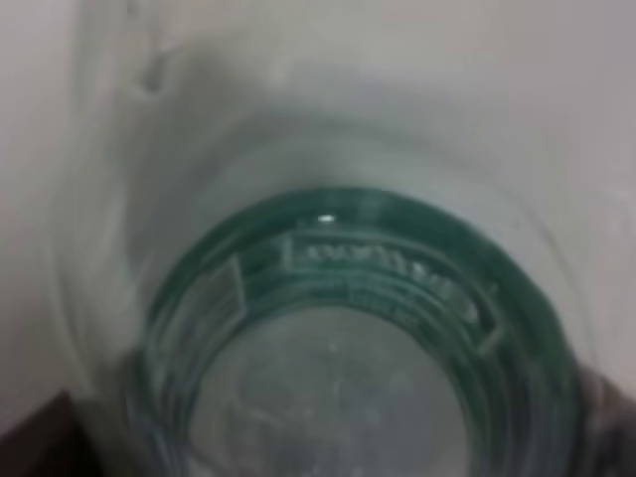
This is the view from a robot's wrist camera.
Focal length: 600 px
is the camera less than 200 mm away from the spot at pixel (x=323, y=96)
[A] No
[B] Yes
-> [A]
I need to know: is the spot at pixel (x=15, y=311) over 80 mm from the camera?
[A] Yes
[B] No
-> [A]
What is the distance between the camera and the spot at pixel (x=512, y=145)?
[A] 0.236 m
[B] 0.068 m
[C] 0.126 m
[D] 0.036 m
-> [A]
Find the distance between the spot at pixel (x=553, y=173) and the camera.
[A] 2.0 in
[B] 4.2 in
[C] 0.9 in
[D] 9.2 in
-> [D]
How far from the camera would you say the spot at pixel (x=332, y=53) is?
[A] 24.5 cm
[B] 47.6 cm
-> [A]
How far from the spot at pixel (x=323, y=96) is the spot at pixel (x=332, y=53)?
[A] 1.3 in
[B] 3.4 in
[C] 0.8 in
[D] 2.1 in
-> [C]
